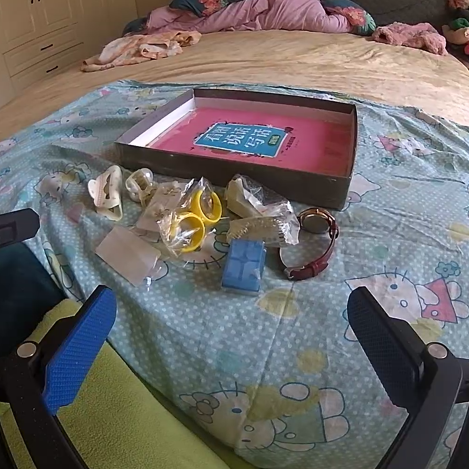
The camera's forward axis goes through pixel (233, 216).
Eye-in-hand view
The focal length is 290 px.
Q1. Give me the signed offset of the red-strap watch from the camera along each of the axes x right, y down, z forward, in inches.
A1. (3.3, 1.2, 10.7)

